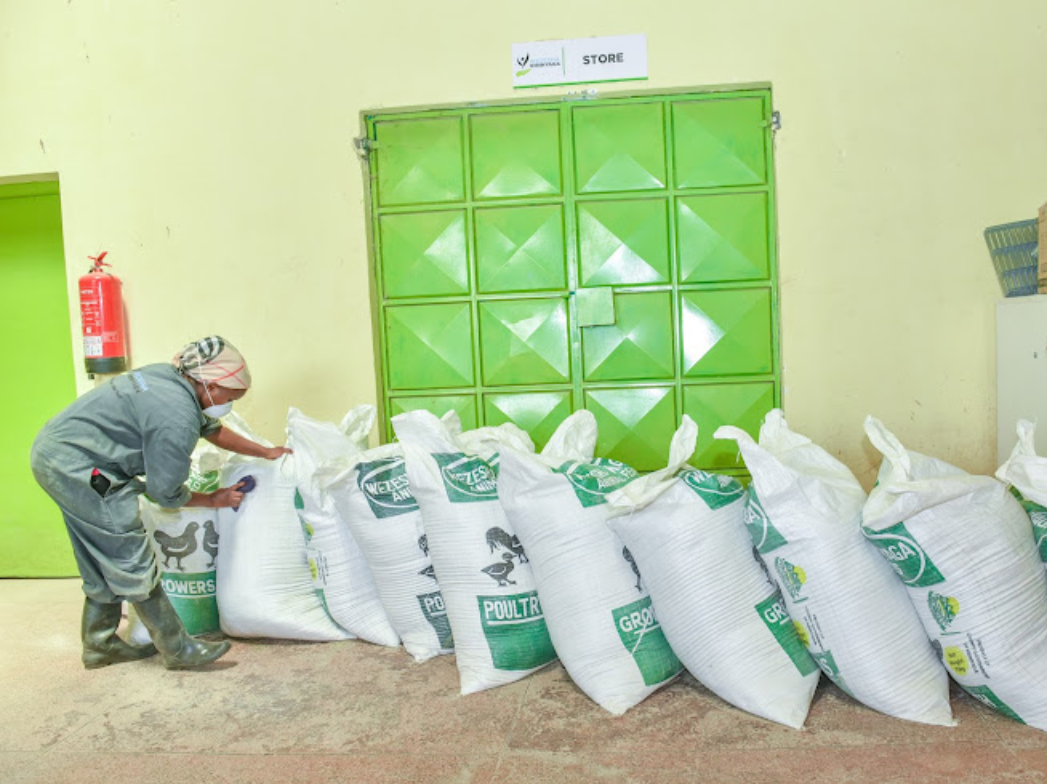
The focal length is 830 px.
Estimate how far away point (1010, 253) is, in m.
3.051
